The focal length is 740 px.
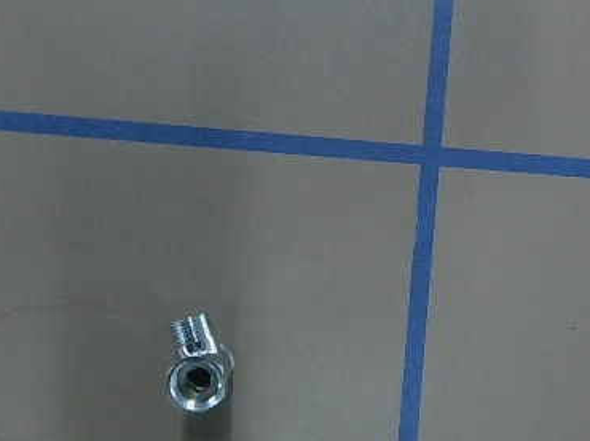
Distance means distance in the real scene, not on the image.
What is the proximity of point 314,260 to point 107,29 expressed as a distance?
6.26 inches

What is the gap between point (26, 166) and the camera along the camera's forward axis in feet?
1.270

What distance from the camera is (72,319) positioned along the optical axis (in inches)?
15.14

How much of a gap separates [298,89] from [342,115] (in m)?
0.026

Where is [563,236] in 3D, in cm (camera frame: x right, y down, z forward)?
(14.1, 0.8, 37.8)

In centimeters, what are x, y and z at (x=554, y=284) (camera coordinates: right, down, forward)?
(13.5, 3.3, 37.8)

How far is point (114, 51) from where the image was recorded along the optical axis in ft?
1.271

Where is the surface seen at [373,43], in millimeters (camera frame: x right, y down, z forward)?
(41, -92, 384)

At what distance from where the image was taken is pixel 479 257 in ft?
1.244

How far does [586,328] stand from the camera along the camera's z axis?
0.377 m

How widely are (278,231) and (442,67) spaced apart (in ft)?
0.397

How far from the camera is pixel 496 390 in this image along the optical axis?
0.377 m

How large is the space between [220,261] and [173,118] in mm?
78

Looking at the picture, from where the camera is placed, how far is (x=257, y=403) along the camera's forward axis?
0.381 meters

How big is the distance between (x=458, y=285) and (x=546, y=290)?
0.152ft

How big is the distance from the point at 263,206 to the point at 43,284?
4.65 inches

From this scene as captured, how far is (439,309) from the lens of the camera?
1.244ft

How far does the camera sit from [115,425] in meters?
0.383
